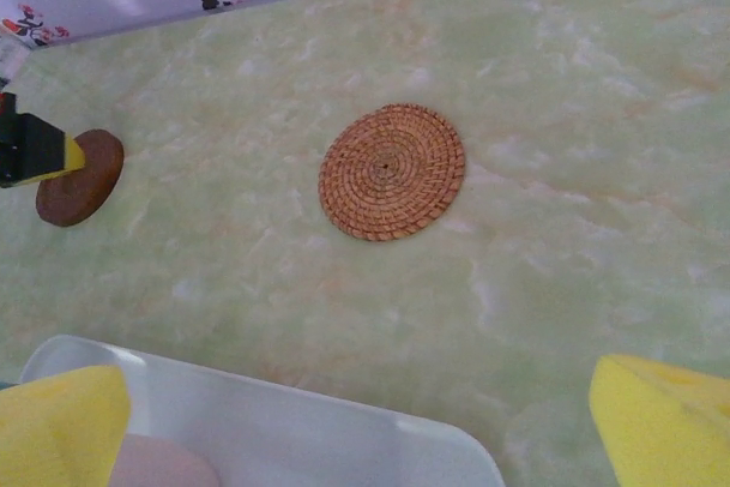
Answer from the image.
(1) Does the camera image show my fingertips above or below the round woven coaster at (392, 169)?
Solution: below
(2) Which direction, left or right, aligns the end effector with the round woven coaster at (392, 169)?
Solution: right
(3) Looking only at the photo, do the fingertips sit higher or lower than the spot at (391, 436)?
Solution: higher
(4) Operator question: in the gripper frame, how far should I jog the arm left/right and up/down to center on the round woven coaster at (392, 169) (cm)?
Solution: 2.8 centimeters right, then 4.7 centimeters down
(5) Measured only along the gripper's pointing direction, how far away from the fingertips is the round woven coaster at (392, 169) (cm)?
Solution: 23.9 centimeters
